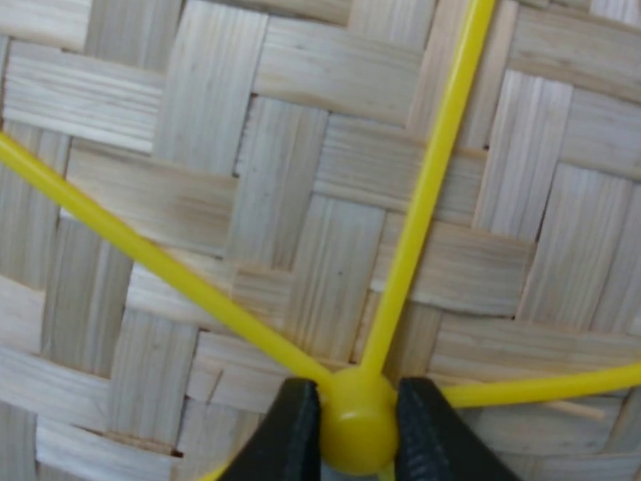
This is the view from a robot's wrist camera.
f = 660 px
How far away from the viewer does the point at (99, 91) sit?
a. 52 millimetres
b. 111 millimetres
b

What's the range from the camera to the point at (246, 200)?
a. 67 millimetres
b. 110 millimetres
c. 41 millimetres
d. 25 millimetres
b

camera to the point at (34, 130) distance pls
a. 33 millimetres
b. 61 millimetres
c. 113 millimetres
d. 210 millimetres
c

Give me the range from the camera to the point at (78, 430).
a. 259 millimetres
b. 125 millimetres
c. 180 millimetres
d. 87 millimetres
b

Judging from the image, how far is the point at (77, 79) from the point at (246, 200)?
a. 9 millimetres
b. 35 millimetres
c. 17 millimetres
b

